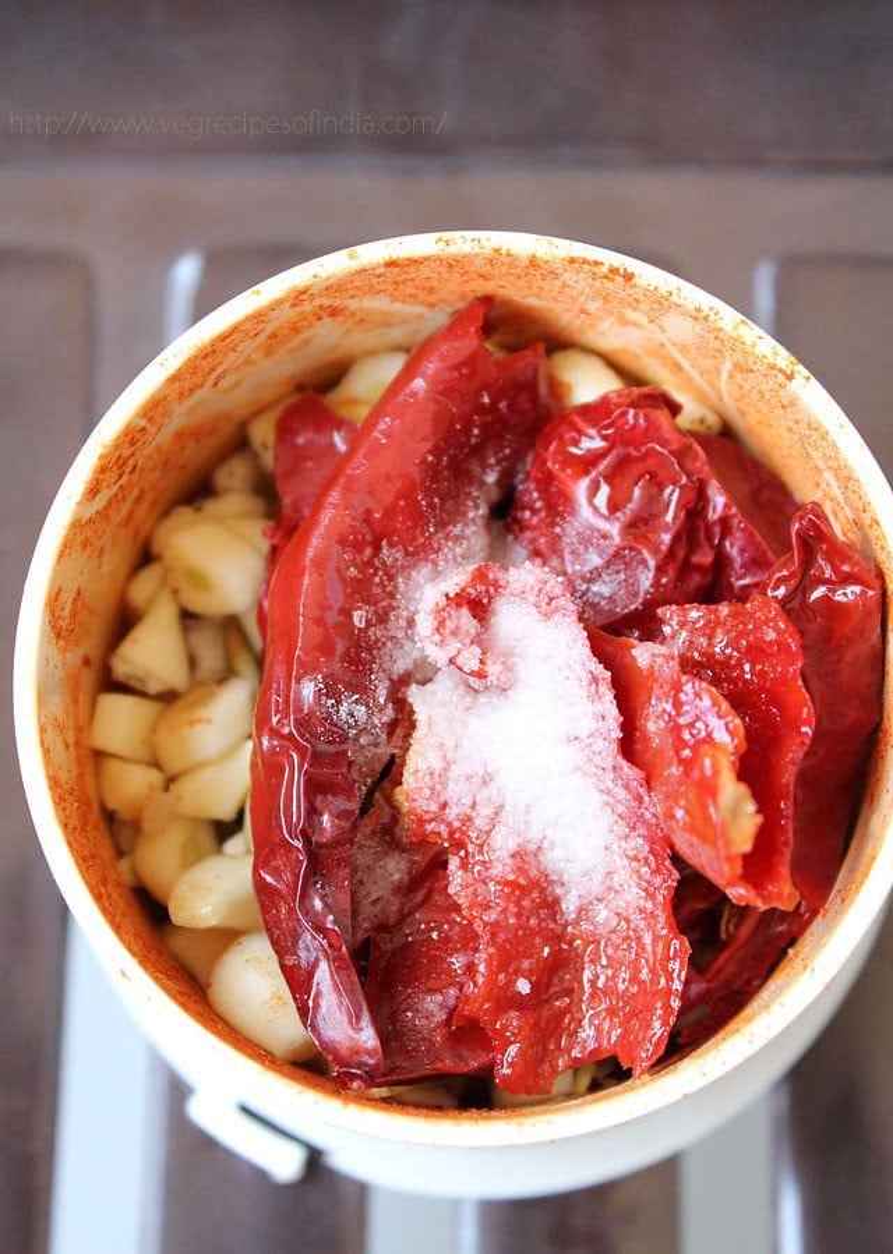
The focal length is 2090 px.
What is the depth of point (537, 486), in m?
0.208
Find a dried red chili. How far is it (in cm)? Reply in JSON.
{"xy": [363, 646], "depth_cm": 19.5}
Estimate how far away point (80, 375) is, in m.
0.253
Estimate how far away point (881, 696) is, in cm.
19.9
